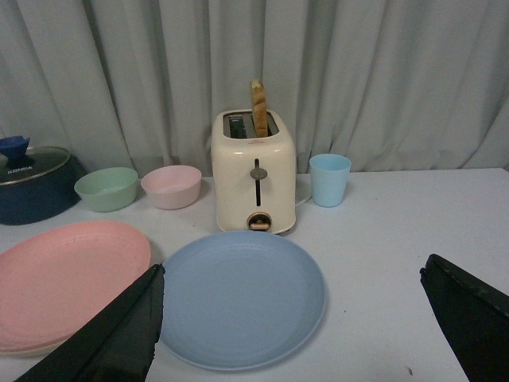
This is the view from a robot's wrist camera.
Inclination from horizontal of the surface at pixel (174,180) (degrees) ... 61
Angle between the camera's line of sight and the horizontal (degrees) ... 30
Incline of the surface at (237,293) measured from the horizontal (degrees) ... 1
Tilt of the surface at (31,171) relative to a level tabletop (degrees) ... 10
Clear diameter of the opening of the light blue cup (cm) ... 7
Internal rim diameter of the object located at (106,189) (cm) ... 10
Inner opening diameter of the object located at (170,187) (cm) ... 11
